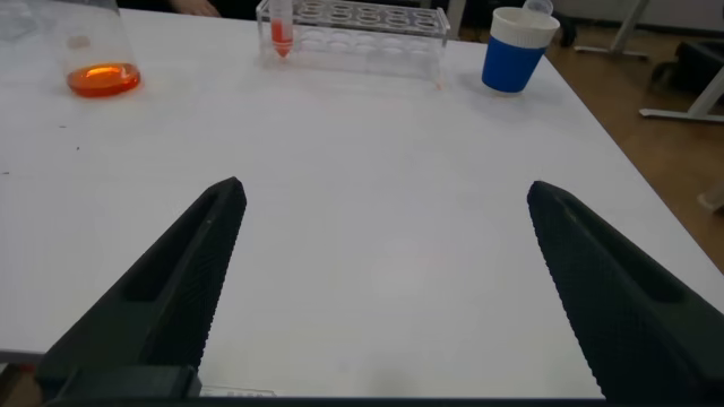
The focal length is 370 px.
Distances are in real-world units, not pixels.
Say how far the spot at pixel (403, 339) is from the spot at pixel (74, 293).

216 mm

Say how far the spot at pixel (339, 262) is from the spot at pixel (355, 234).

31 mm

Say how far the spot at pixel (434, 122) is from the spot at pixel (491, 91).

128 mm

